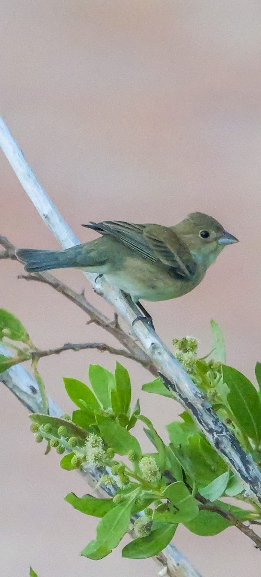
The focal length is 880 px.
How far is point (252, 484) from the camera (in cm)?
31.2
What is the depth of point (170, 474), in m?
0.332
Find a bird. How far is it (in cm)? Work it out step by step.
Position in the image: (142, 257)
Opposite edges: (19, 259), (237, 242)
Span in the image = √((237 - 19)² + (259 - 242)²) = 219 px
Real span ≈ 12.7 cm
Depth = focal length × real span / span in the image = 880 × 12.7 / 219 = 51.0 cm
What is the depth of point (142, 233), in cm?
51.0
